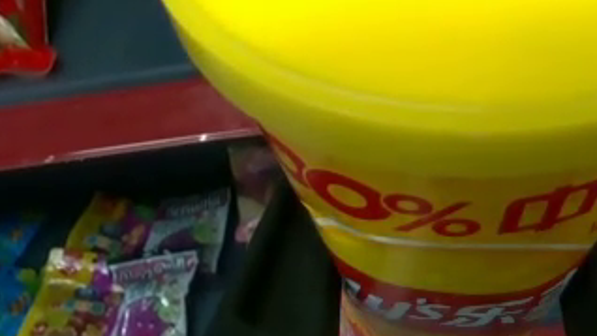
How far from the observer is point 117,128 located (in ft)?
1.30

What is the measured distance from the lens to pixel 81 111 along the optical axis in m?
0.40

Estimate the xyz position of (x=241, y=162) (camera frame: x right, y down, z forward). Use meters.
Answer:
(-0.075, -0.007, 0.878)

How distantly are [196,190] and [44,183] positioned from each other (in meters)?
0.22

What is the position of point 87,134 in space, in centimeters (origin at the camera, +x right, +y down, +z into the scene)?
(-12.7, -2.0, 40.1)

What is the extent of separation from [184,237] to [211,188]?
3.45 inches

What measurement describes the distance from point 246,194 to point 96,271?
0.21 m

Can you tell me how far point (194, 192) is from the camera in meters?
0.89

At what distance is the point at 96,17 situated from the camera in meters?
0.45

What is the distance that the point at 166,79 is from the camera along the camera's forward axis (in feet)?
1.25

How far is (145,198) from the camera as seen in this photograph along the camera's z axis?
2.966ft

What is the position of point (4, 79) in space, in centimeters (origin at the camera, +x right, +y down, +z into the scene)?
(-18.2, -5.6, 42.0)

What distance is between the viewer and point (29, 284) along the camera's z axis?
0.86 meters

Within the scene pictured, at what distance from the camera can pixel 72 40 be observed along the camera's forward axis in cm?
43.7

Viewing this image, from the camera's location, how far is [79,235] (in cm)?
86.9
